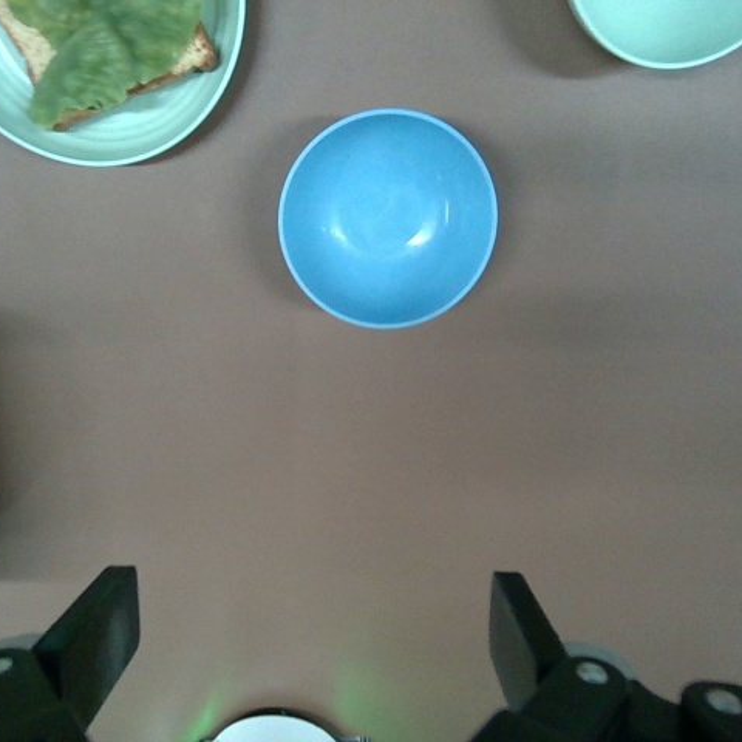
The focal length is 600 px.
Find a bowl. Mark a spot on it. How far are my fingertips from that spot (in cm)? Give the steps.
Where the fingertips would meet: pixel (315, 604), depth: about 16.4 cm
Bowl: pixel (387, 204), depth: about 41.2 cm
Ahead = object depth - fingertip depth = 41.2 - 16.4 = 24.8 cm
Right of the fingertips: about 3.4 cm
Down from the fingertips: about -18.1 cm
Total distance = sqrt(ahead^2 + right^2 + down^2) = sqrt(24.8^2 + 3.4^2 + (-18.1)^2) = 30.9 cm
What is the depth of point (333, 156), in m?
0.38
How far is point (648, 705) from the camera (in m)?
0.10
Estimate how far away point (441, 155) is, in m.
0.38
